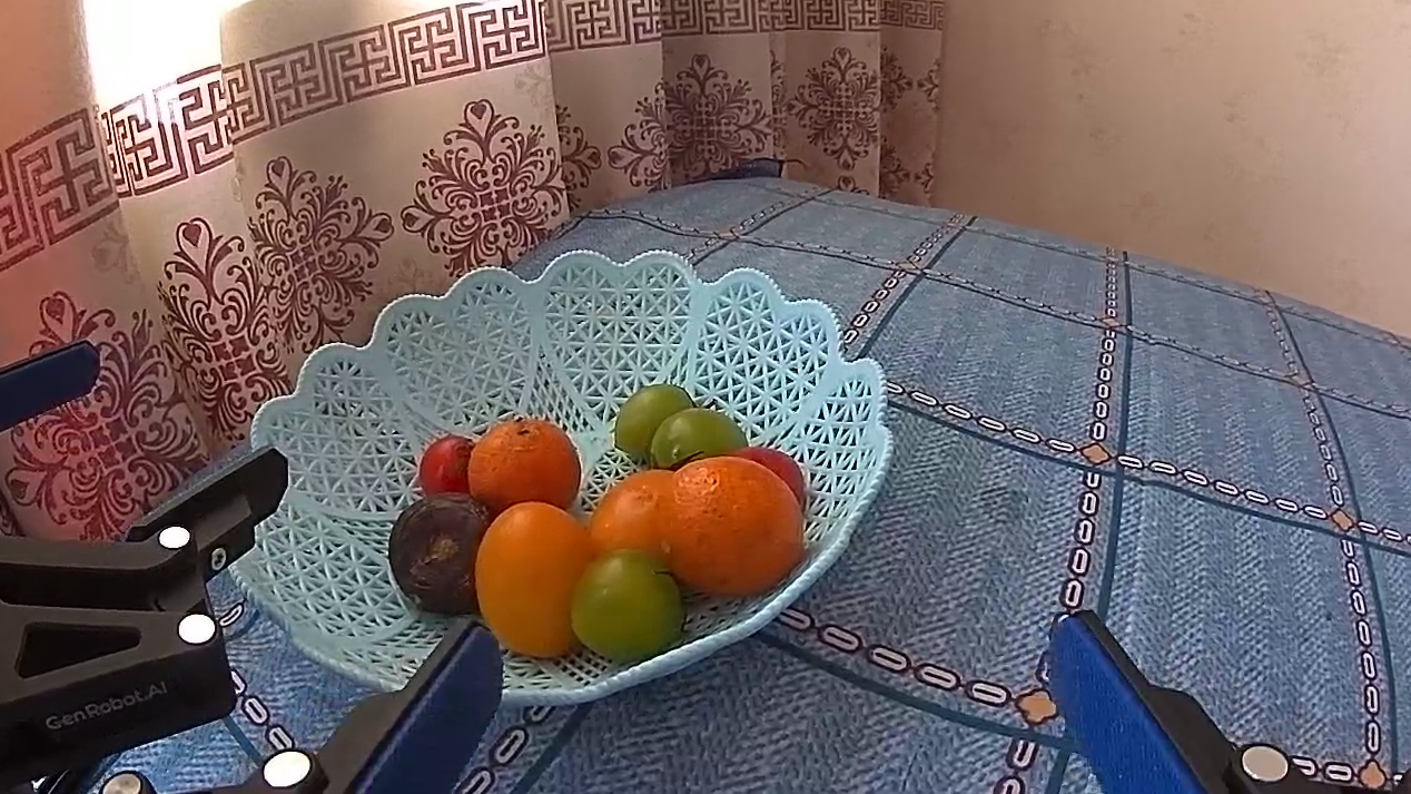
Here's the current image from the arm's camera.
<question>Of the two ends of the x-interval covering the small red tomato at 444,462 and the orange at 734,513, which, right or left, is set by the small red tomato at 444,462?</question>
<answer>Left</answer>
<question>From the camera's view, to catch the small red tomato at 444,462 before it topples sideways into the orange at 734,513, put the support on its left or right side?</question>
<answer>Right</answer>
